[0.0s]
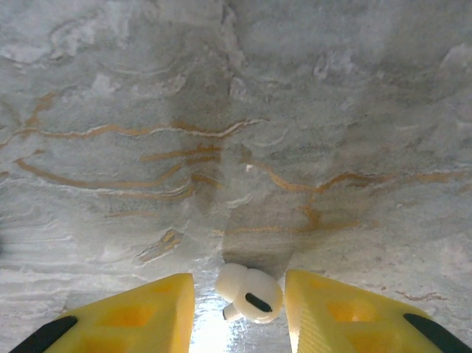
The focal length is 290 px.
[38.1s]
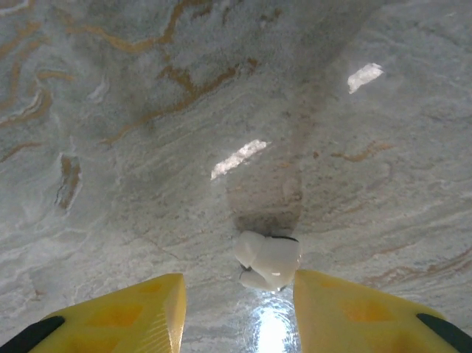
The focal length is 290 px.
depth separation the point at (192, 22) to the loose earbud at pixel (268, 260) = 33 mm
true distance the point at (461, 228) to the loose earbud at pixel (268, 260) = 68 mm
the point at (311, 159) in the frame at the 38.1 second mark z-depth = 83 mm
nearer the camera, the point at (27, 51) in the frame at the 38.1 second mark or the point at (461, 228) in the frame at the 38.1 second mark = the point at (27, 51) in the frame at the 38.1 second mark
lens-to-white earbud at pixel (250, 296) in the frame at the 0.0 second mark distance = 91 mm
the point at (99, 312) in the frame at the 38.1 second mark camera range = 68 mm
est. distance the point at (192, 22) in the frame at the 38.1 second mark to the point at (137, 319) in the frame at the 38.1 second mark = 66 mm
